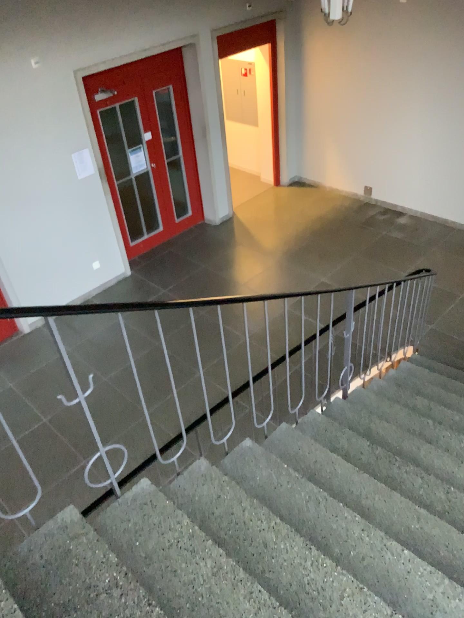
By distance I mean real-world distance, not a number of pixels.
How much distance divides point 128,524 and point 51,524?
28 centimetres

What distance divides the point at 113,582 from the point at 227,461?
0.94 metres

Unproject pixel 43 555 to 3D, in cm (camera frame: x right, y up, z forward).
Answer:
(-61, -83, 169)

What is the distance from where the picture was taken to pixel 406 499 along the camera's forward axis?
2482mm

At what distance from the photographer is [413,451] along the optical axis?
9.75ft

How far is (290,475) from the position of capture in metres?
2.40

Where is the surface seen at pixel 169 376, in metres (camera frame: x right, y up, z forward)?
(-0.25, -0.30, 2.06)

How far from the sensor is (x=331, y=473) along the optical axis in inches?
99.6

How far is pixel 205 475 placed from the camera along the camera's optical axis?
2.30m

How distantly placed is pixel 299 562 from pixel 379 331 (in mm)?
2115

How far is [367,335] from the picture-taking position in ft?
11.7

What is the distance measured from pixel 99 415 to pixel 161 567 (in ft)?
8.72

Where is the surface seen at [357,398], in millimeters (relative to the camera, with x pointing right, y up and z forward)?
(877, -665, 3576)

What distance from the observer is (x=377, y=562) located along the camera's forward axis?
6.69 feet

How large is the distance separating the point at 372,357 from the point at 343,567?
76.1 inches

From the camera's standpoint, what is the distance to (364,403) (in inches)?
138

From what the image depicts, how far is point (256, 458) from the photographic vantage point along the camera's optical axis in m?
2.48
